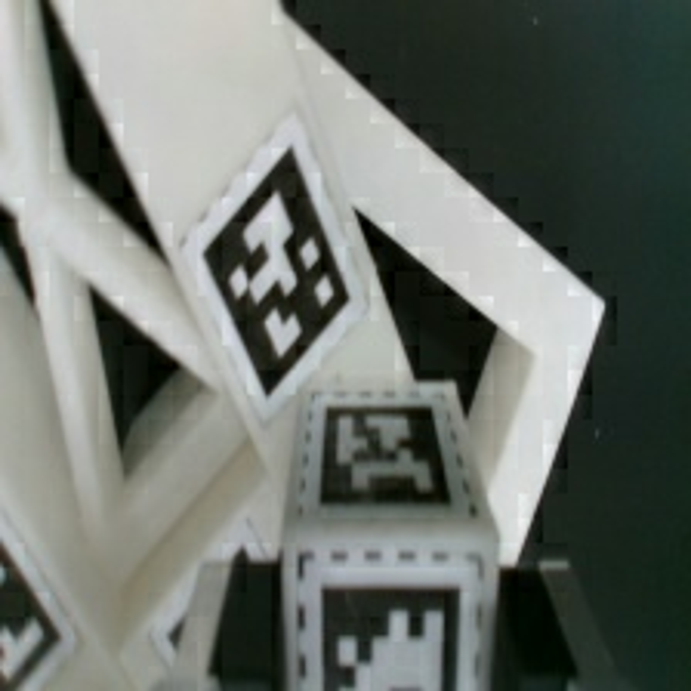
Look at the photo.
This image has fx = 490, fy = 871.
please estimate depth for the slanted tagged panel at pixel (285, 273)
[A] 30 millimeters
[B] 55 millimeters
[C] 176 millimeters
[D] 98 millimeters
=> [D]
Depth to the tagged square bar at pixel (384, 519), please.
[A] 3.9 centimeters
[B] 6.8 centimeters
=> [B]
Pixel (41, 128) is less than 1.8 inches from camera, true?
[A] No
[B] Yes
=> [A]
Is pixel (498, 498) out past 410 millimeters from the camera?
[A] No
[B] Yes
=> [A]
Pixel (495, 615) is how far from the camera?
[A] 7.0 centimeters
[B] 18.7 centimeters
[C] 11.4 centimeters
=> [A]
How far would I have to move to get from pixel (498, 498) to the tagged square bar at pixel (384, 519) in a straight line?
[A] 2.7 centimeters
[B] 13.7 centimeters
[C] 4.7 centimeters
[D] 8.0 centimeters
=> [B]
